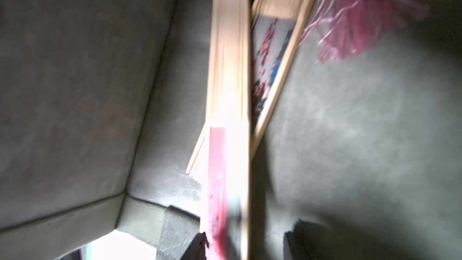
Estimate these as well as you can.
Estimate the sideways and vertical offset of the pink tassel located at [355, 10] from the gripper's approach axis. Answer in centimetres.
4.9cm to the right, then 9.6cm up.
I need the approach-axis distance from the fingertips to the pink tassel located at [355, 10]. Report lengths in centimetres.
3.6cm.
